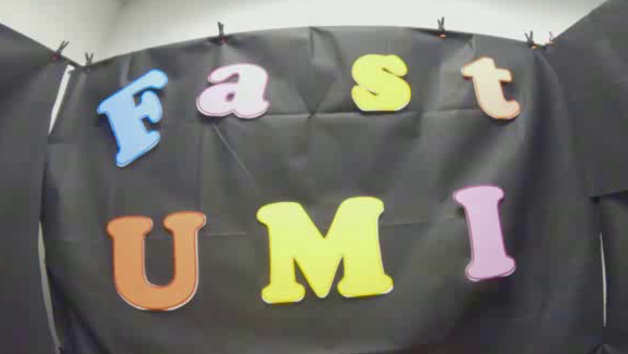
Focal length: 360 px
Operator: Which is closer: pixel 530,211, pixel 111,115?
Robot: Pixel 530,211 is nearer.
Operator: Need the closer of pixel 347,34 and pixel 461,187 to the camera.
Robot: Pixel 461,187 is closest.
Operator: Guess how far pixel 283,96 is from the lens.
Robot: Pixel 283,96 sits about 113.9 centimetres away.
Operator: Please tell me the depth of pixel 546,227 as seen from the camera.
Robot: Its depth is about 92.4 centimetres.
Operator: Quick sanity check: pixel 545,46 more than 50 centimetres out from the camera? True or false?
Robot: true
Operator: Quick check: how far is pixel 283,96 from pixel 111,115?
Robot: Around 65.7 centimetres.
